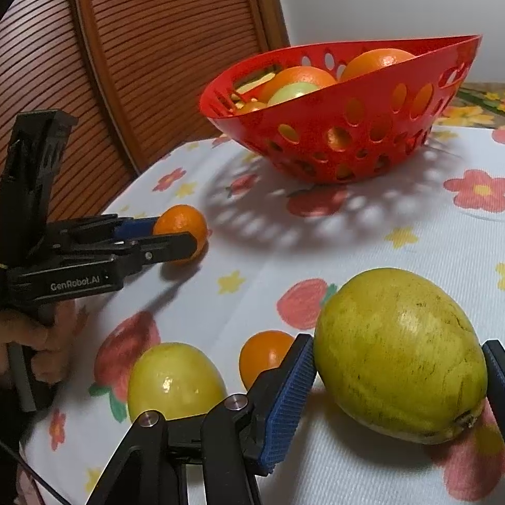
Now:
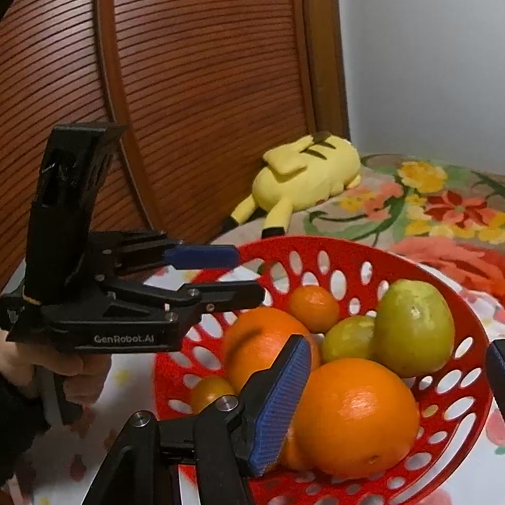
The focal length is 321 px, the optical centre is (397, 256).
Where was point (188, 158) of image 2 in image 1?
[164, 103]
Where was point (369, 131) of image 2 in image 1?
hidden
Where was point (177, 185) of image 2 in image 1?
[156, 128]
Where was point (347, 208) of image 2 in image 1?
hidden
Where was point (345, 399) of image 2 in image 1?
[383, 55]
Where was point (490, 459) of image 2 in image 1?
out of view
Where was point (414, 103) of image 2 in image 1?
hidden
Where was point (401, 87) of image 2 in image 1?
[344, 33]
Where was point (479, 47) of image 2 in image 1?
out of view
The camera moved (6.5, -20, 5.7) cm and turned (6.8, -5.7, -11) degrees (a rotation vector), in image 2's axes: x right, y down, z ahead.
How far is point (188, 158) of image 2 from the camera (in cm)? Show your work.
In image 1: (164, 103)
Lens distortion: too large to triangulate
Depth: about 72.0 cm
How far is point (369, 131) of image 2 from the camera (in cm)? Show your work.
In image 1: hidden, so can't triangulate
Depth: about 217.7 cm
